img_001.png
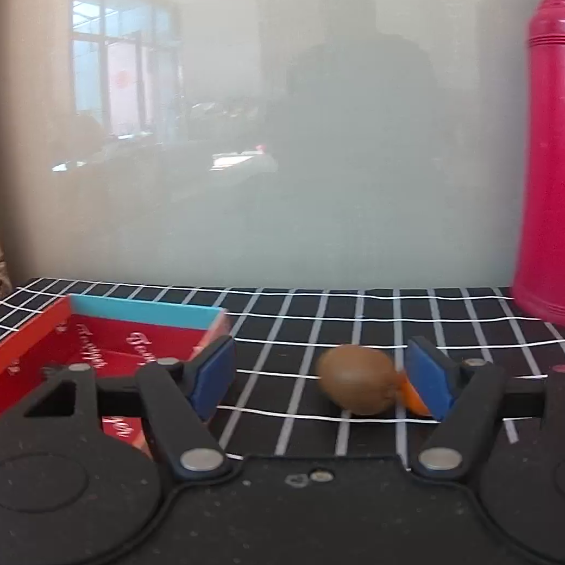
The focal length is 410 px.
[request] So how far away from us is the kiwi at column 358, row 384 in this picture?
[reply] 25.2 cm.
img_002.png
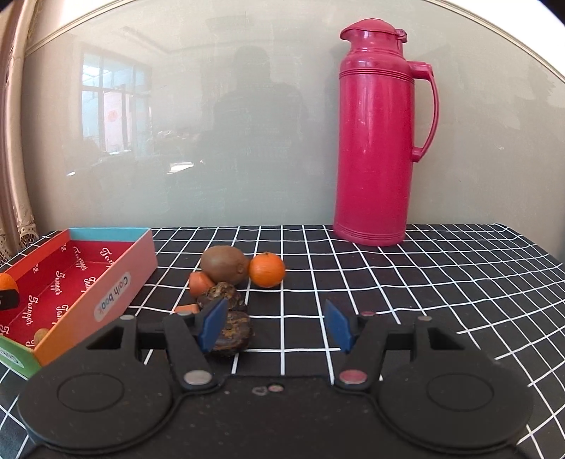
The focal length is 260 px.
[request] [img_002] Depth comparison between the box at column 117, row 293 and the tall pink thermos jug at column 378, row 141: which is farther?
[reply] The tall pink thermos jug.
